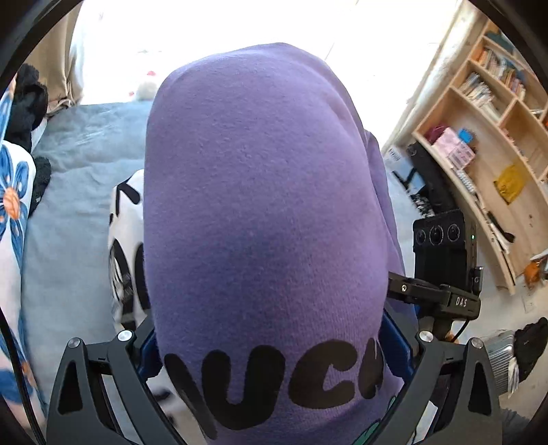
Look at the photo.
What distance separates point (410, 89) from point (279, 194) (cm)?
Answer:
Roughly 134.5 cm.
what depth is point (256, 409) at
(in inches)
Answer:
It's about 2.4 in away.
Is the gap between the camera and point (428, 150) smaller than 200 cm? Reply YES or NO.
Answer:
YES
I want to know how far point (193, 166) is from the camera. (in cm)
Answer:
Roughly 7.0 cm from the viewpoint.
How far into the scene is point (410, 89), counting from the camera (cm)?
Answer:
Depth: 79.9 cm.
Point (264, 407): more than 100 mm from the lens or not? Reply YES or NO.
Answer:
NO
